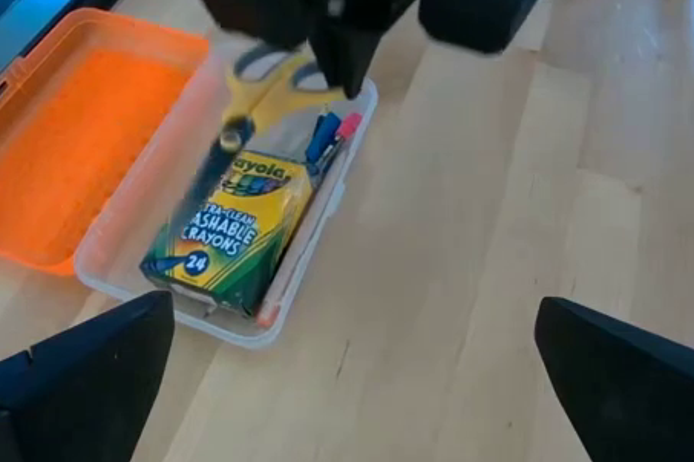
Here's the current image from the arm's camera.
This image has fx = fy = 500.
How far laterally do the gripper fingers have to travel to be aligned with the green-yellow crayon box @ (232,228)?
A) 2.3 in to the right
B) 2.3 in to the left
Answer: B) 2.3 in to the left
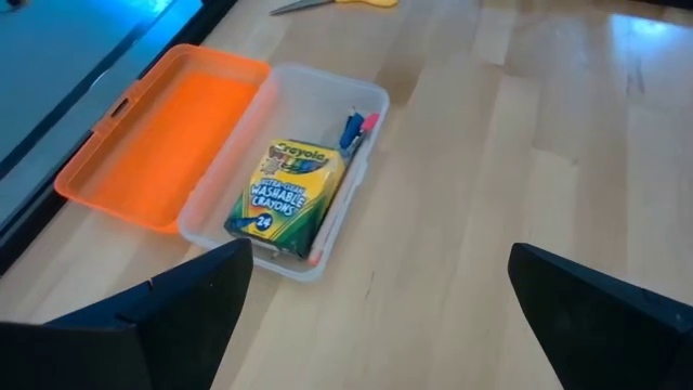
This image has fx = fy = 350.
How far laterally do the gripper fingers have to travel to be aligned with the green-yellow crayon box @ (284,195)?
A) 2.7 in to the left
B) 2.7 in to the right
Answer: A) 2.7 in to the left
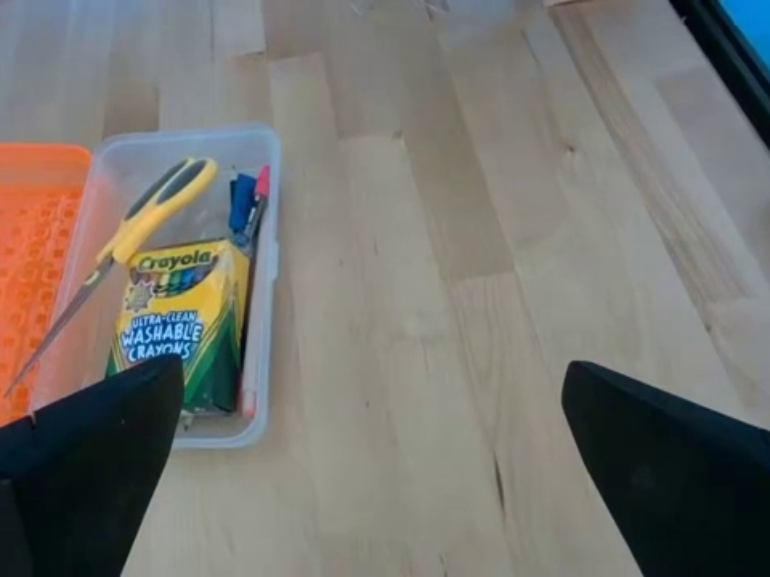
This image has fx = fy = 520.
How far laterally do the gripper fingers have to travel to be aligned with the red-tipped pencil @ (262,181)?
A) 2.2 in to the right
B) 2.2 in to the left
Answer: B) 2.2 in to the left
